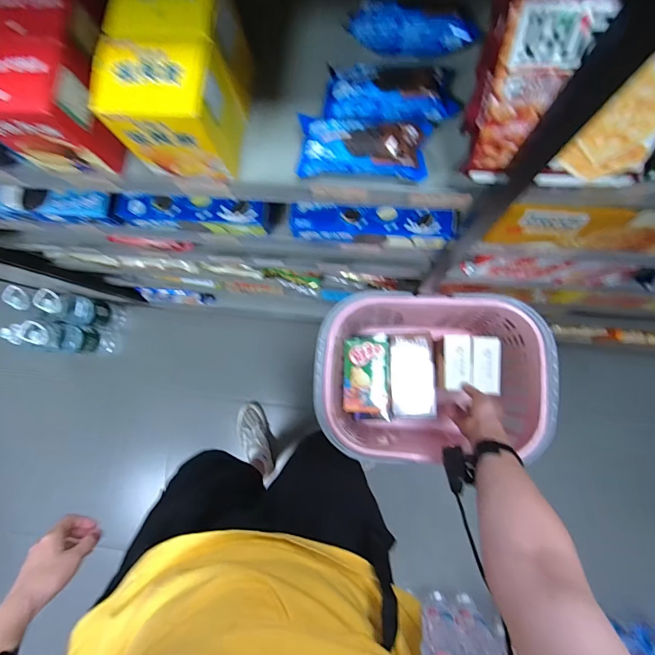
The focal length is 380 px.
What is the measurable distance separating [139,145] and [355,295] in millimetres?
480

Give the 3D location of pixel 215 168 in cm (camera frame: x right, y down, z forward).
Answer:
(-10.7, -15.1, 36.3)

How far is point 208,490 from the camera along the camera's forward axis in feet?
2.211

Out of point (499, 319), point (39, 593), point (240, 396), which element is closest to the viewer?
point (39, 593)

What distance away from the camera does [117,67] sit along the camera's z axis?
0.298 meters

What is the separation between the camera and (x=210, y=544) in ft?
1.395

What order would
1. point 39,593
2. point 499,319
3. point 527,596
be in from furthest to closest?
point 499,319 → point 39,593 → point 527,596

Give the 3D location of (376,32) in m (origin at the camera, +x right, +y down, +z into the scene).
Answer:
(0.045, -0.278, 0.365)

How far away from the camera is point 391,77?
35.2cm

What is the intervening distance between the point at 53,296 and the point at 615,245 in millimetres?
1462

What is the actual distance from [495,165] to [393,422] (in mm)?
700

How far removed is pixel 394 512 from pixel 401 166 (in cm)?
145.2

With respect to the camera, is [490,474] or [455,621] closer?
[490,474]

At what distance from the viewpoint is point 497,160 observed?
1.027ft

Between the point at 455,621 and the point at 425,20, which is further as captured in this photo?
the point at 455,621

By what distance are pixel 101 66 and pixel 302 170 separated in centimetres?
17.8

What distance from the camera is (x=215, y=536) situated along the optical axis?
0.438 metres

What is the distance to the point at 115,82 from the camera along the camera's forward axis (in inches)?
11.66

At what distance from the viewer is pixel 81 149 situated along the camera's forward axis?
35.4 cm

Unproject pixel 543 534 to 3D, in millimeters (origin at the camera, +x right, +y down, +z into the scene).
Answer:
(224, 215, 406)

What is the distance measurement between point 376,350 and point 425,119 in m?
0.541

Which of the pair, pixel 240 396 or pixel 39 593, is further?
pixel 240 396

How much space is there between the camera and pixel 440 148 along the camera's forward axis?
1.254 ft
